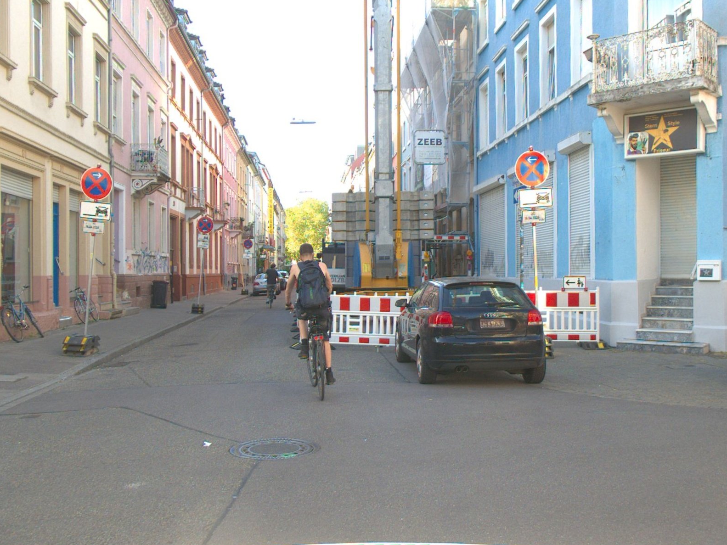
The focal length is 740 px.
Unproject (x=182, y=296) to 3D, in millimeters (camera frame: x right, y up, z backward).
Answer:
(-8643, -1102, -35328)

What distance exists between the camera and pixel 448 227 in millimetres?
31126

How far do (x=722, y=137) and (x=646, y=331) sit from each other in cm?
347

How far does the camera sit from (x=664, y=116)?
1324 cm

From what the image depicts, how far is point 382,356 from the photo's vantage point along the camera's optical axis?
13945mm

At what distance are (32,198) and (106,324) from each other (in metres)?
4.18

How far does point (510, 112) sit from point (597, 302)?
9079mm

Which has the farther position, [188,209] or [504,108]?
[188,209]

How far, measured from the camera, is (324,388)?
30.1 feet

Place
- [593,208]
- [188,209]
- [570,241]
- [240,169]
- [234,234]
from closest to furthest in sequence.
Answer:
1. [593,208]
2. [570,241]
3. [188,209]
4. [234,234]
5. [240,169]

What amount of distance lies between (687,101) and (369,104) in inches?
426

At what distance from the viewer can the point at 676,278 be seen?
47.0 feet

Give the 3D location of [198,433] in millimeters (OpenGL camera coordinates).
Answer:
(-1611, -1492, -7239)

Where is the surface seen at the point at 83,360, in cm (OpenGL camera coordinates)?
(-502, -151, -1334)

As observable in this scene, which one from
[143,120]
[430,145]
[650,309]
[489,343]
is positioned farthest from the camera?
[143,120]

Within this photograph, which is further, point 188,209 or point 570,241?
point 188,209

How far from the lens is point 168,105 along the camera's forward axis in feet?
106

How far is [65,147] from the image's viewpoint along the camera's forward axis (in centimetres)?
1865

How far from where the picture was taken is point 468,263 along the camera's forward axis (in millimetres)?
27232

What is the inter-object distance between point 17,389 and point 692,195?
40.0ft

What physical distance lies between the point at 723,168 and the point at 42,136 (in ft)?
47.0

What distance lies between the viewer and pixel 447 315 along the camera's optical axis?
985 centimetres

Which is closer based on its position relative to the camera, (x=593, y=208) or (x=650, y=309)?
(x=650, y=309)
